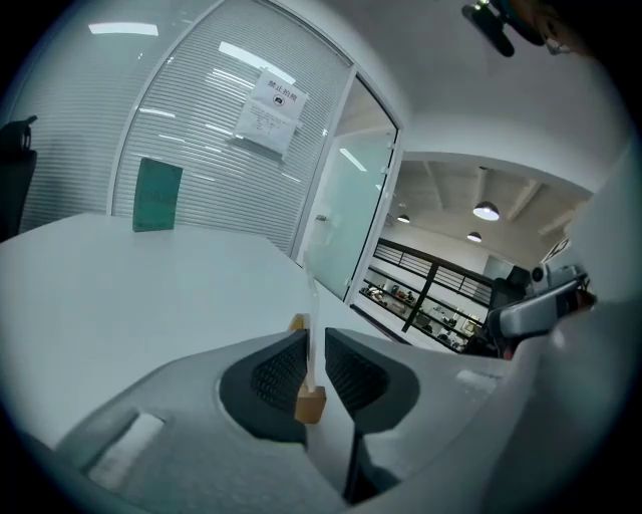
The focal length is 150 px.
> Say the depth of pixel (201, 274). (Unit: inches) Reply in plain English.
Measured from the camera, pixel (201, 274) is 11.4 inches away.
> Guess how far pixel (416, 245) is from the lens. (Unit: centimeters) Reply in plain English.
In this image, the depth of pixel (416, 245) is roughly 508.0 centimeters.
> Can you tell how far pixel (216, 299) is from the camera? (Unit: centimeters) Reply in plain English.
From the lens, pixel (216, 299) is about 23.6 centimeters away.
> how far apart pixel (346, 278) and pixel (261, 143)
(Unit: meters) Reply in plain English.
A string stretched from pixel (346, 278) to pixel (261, 143) would measure 1.660 meters.
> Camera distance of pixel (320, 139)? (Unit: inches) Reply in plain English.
Seen from the camera, pixel (320, 139) lies at a depth of 35.3 inches.
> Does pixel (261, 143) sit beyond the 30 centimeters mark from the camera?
yep
